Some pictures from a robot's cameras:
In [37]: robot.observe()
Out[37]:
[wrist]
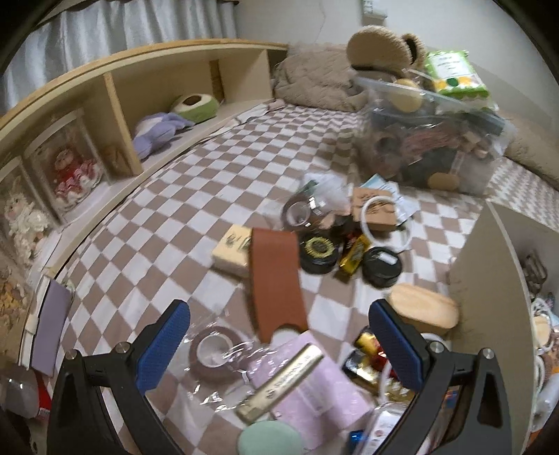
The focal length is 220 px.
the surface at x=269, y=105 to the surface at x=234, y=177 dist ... 0.481 meters
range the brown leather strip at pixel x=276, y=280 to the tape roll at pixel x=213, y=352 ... 0.084 meters
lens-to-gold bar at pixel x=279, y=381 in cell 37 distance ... 0.139 meters
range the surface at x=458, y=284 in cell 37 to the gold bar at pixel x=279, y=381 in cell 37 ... 0.216 meters
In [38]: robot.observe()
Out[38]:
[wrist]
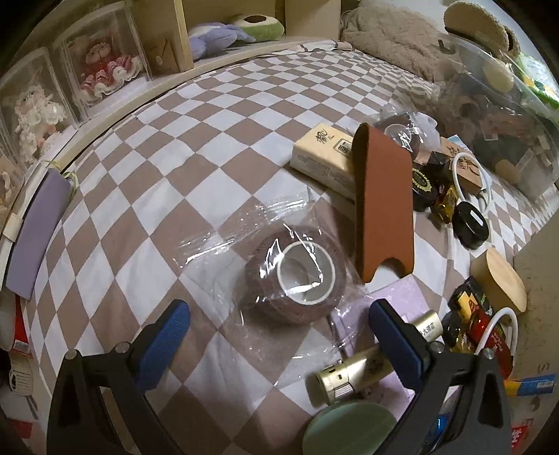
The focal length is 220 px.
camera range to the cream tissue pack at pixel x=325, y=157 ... 0.145 meters
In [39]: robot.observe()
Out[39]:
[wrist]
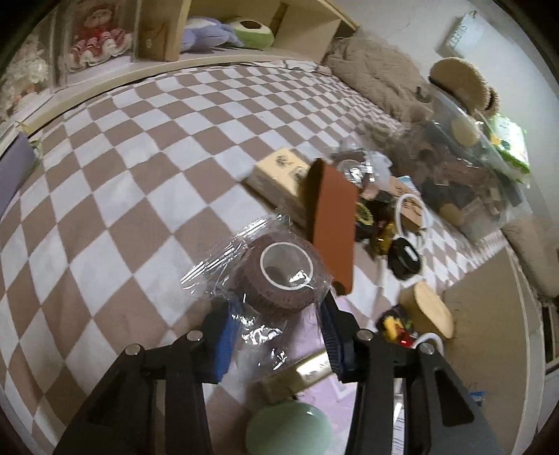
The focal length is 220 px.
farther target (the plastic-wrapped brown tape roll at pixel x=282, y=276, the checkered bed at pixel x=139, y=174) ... the checkered bed
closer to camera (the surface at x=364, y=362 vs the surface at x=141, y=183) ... the surface at x=364, y=362
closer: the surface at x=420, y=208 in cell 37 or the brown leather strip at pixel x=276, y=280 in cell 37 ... the brown leather strip at pixel x=276, y=280 in cell 37
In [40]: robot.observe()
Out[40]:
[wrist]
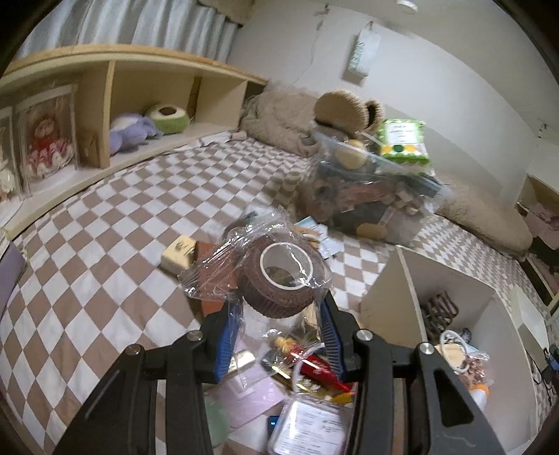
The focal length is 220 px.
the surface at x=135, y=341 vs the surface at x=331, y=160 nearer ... the surface at x=135, y=341
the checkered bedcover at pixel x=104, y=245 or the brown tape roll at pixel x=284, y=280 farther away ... the checkered bedcover
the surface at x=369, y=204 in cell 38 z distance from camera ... 0.119 meters
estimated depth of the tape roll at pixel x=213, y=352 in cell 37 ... 0.146 meters
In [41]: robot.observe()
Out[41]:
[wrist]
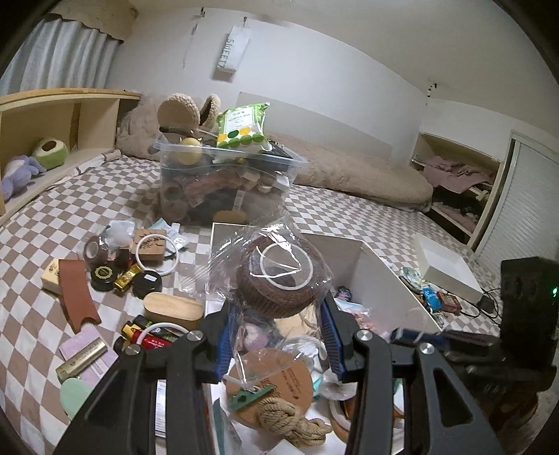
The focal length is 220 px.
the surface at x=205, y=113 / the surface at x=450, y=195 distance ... 1.613 meters
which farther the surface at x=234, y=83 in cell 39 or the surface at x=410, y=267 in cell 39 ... the surface at x=234, y=83 in cell 39
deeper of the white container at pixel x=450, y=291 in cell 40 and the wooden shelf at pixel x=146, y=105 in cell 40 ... the wooden shelf
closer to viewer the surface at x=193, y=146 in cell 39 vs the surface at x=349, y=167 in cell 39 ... the surface at x=193, y=146 in cell 39
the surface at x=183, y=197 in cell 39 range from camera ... 0.151 meters
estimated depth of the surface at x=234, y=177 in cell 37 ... 0.384 meters
